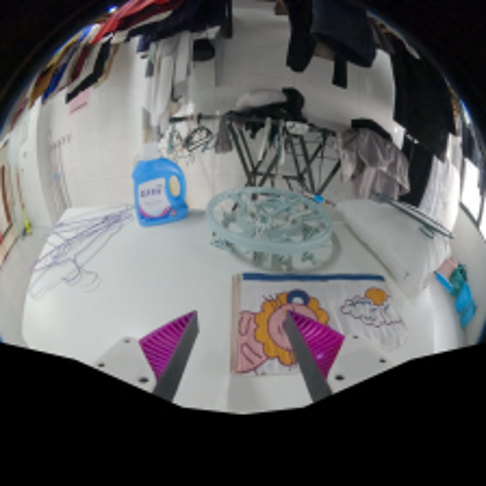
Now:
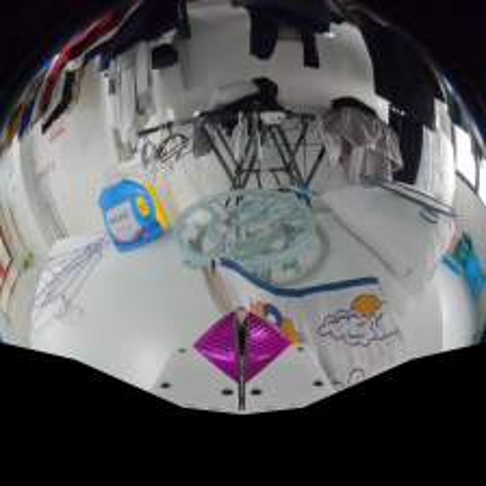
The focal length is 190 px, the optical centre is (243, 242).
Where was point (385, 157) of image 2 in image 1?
[394, 180]
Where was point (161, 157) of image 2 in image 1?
[188, 146]
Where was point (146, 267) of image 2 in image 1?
[172, 243]
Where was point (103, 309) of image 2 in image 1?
[123, 276]
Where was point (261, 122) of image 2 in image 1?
[284, 130]
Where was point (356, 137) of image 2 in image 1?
[370, 158]
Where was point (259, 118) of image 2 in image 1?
[284, 126]
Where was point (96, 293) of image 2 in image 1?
[115, 261]
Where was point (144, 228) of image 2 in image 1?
[172, 207]
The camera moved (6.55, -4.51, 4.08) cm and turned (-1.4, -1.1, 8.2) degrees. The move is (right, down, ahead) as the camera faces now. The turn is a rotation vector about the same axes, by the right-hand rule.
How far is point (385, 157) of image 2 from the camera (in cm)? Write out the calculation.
Same point in image 1: (394, 180)
Lens distortion: too large to triangulate
Depth by eye ≈ 76.9 cm
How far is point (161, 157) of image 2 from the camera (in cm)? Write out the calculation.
Same point in image 1: (188, 146)
Lens distortion: too large to triangulate
Depth by eye ≈ 75.3 cm
